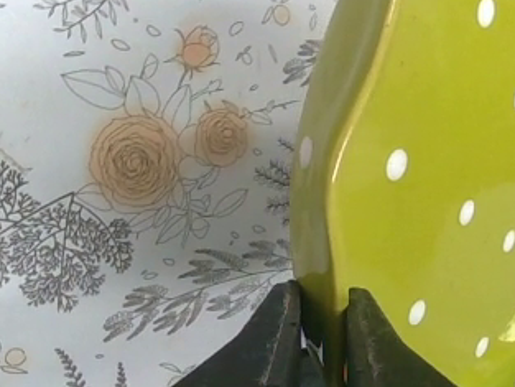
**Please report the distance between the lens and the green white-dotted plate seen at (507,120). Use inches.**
around 7.0 in

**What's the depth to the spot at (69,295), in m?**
around 0.269 m

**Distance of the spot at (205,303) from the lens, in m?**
around 0.303 m

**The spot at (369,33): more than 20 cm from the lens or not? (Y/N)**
N

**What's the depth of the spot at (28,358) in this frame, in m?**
around 0.262 m

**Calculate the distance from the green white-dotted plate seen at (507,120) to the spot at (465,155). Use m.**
around 0.021 m

